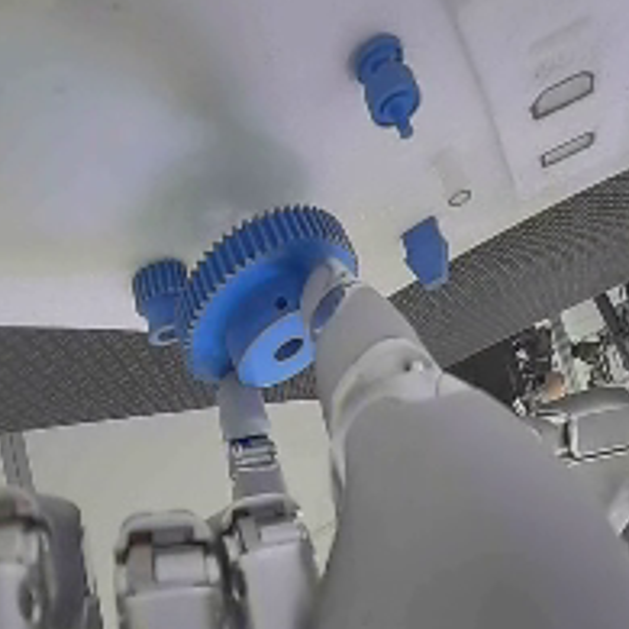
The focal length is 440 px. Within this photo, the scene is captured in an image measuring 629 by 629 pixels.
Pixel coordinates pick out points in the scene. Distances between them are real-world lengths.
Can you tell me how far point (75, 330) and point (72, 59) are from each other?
0.419 feet

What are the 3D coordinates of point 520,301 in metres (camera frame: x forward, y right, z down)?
(0.424, 0.211, -0.018)

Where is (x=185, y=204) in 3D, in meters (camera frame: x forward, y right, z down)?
(0.142, -0.042, -0.030)

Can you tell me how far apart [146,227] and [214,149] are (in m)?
0.034

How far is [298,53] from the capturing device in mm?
106

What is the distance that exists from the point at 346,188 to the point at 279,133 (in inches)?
1.74

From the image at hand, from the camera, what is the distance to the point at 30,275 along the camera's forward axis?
13.5 centimetres

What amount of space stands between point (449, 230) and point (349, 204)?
77 millimetres

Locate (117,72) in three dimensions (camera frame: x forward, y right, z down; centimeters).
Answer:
(9.1, -4.3, -4.5)

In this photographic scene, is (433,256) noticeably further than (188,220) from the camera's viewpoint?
Yes

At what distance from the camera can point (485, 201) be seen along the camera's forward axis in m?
0.208

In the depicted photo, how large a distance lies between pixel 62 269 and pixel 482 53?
0.462 feet

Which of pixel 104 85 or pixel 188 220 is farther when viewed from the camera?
pixel 188 220

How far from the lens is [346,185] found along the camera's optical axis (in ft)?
0.542

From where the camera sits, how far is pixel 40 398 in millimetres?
229

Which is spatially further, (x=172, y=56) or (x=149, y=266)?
(x=149, y=266)

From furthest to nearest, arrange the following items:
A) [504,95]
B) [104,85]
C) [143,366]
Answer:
[143,366] > [504,95] > [104,85]

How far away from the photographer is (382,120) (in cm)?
11.4

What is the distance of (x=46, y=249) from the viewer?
129mm

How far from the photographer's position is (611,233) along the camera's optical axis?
1.012 ft

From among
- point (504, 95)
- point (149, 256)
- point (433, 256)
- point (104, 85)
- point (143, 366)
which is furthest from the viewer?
point (143, 366)

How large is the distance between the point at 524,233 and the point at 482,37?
0.610 ft

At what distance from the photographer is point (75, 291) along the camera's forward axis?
0.514 feet
